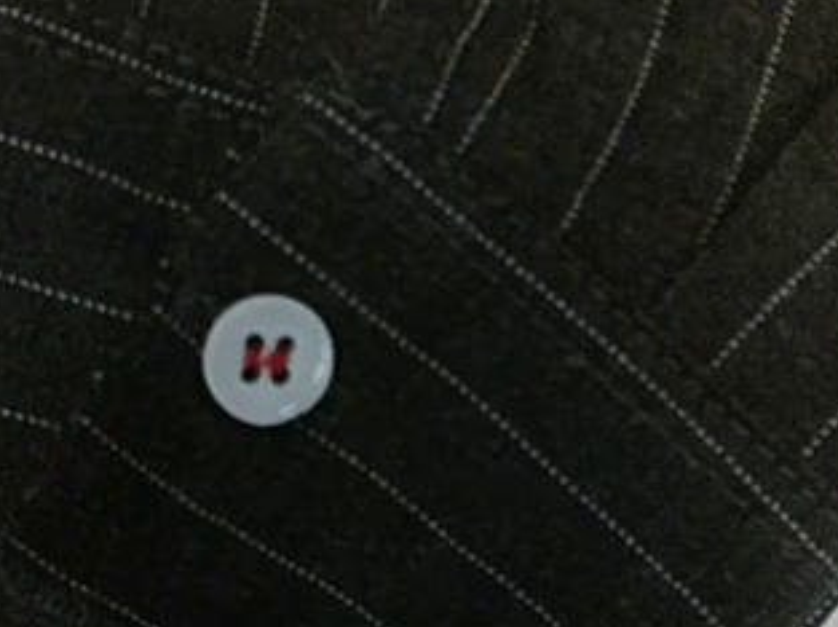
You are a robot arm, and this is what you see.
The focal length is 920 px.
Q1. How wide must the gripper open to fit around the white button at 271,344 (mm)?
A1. 11 mm

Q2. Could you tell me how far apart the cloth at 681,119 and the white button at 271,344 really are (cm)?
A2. 4.2 cm

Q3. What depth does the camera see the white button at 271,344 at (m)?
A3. 0.080 m

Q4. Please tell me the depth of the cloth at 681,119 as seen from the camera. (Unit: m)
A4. 0.075 m

